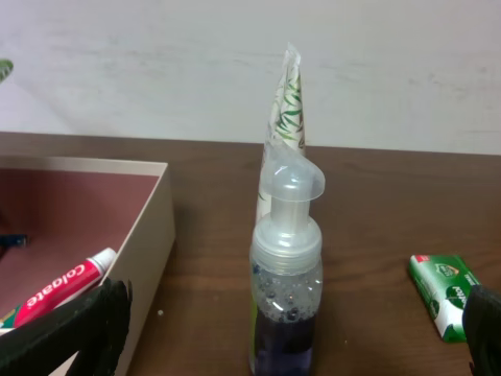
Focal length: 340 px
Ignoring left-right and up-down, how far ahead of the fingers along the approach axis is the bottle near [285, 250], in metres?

0.081

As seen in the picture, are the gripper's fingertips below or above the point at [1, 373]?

above

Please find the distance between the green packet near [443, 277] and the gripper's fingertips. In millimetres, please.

267

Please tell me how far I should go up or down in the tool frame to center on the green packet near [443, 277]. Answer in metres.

0.138 down

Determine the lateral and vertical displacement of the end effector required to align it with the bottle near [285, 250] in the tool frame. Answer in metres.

0.006 left / 0.036 down

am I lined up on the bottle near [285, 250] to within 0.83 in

no

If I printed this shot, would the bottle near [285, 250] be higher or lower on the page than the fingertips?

higher

